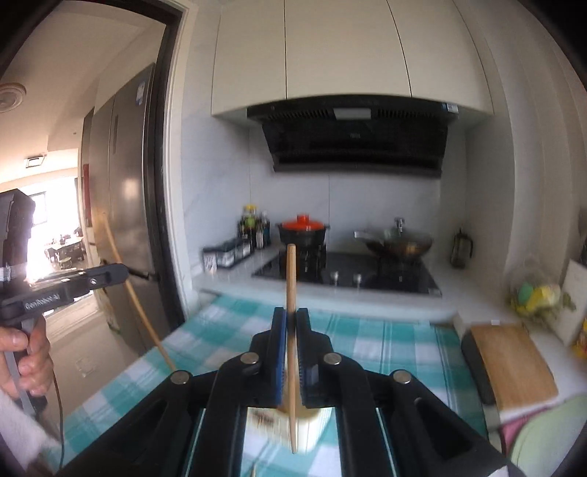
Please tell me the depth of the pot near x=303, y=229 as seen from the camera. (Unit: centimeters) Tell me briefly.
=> The depth of the pot near x=303, y=229 is 94.1cm.
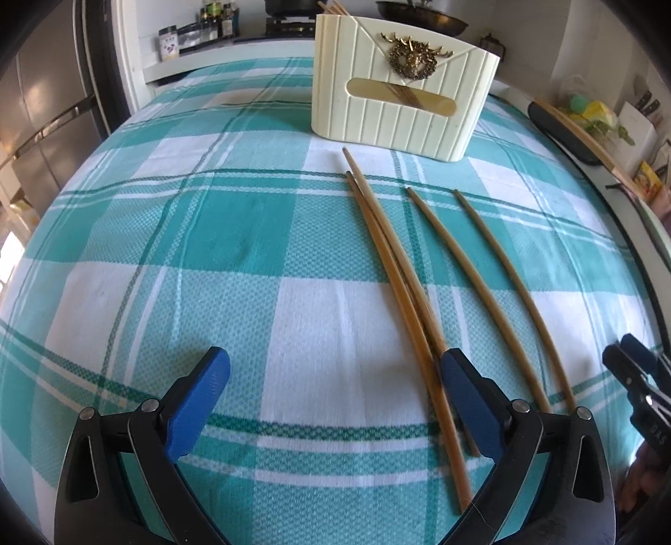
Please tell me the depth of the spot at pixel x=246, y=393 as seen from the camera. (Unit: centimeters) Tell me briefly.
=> The depth of the spot at pixel x=246, y=393 is 10.3cm.
